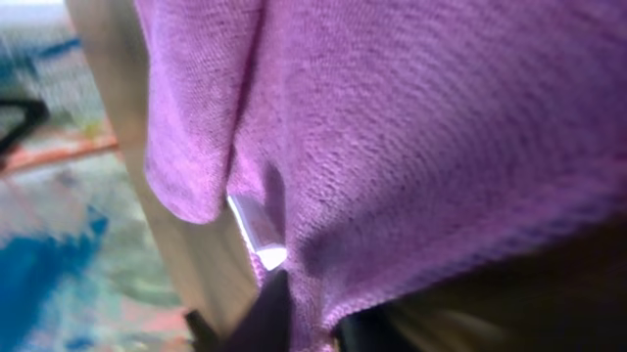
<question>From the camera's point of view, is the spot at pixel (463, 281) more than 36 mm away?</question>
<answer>Yes.</answer>
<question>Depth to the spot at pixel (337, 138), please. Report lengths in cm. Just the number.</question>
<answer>7.6</answer>
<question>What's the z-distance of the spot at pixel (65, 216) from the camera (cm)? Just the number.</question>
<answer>93.5</answer>
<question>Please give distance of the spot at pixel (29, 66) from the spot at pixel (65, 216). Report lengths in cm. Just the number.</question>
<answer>44.1</answer>
